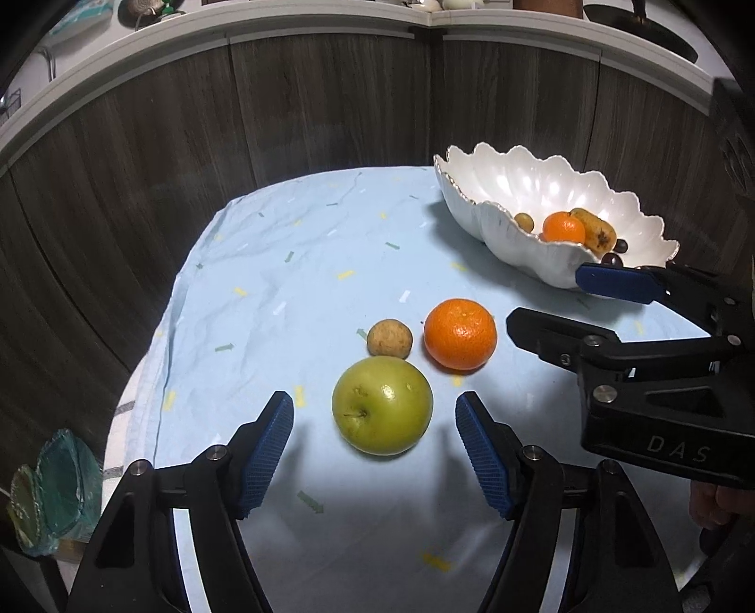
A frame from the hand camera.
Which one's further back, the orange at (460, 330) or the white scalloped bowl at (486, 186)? white scalloped bowl
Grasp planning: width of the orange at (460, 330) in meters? 0.045
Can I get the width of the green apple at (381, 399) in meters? 0.046
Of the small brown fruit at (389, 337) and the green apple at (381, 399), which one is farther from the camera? small brown fruit
